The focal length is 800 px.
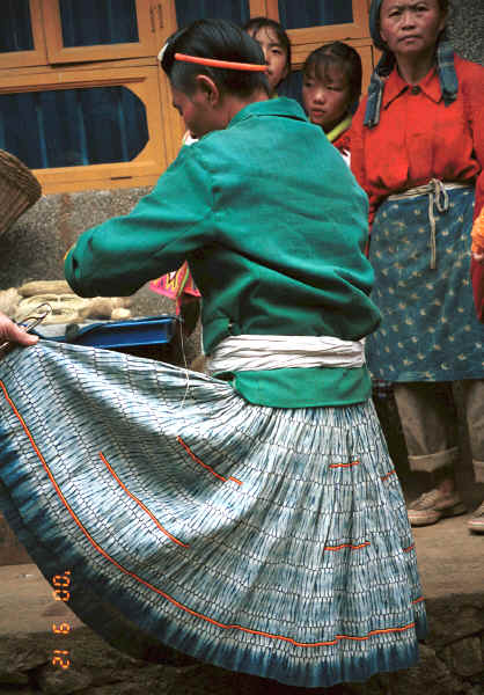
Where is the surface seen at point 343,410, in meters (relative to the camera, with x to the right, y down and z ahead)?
(0.24, 0.15, 1.88)

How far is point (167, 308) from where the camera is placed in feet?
13.9

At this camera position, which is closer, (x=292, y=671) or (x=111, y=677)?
(x=292, y=671)

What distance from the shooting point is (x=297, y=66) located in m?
4.41

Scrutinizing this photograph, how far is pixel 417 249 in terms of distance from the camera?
3299 mm

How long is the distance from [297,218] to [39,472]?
0.79 m

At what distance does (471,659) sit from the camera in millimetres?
2584

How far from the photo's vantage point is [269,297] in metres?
1.78

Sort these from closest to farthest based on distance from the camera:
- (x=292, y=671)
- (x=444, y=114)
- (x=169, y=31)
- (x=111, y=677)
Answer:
(x=292, y=671) < (x=111, y=677) < (x=444, y=114) < (x=169, y=31)

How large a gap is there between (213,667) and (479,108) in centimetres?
229

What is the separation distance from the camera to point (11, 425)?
69.4 inches

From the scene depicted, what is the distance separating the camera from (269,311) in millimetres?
1782

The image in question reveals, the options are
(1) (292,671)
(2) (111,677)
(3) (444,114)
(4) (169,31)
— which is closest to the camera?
(1) (292,671)

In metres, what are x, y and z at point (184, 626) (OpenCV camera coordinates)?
(-0.12, 0.60, 1.72)

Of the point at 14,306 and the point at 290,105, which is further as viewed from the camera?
the point at 14,306

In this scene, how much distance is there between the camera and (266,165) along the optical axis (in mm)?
1741

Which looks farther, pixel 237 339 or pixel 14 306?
pixel 14 306

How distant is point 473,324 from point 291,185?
5.62ft

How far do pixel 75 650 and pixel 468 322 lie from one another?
193 cm

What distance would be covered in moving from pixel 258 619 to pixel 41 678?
1104 millimetres

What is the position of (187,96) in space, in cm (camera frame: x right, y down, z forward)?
(-13, -59, 187)

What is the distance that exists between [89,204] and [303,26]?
1536 mm

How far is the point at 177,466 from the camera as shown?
1792 mm
